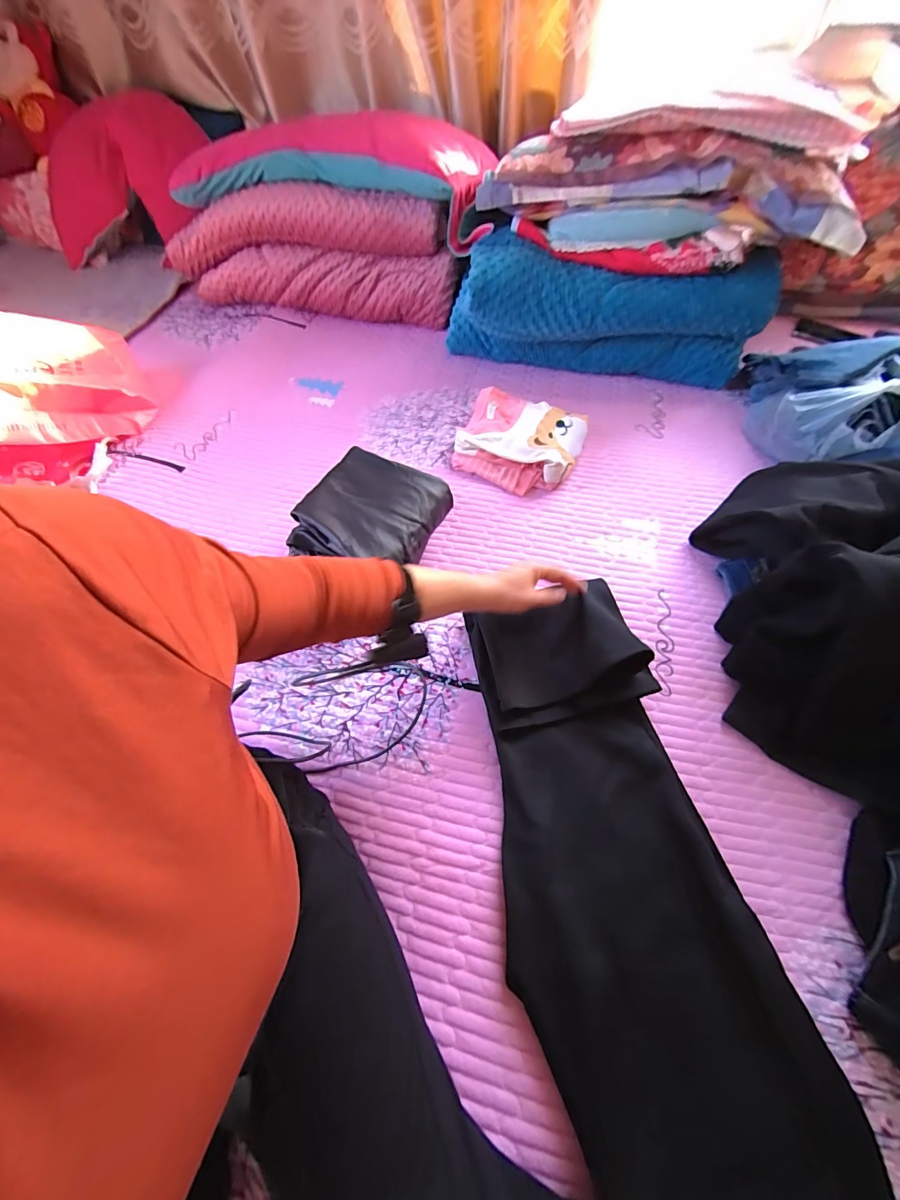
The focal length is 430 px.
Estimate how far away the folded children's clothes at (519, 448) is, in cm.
84.1
